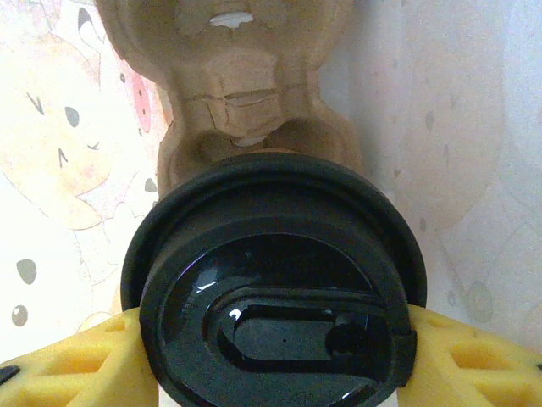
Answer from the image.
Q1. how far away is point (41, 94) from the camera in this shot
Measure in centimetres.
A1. around 10.9 centimetres

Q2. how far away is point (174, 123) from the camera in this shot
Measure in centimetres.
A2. around 15.0 centimetres

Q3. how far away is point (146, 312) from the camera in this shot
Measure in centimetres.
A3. around 7.7 centimetres

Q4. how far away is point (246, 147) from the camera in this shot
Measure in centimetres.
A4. around 16.8 centimetres

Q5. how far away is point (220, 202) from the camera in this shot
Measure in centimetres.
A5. around 8.0 centimetres

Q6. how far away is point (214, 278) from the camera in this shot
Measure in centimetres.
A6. around 7.5 centimetres

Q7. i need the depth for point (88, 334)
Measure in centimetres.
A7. around 7.8 centimetres

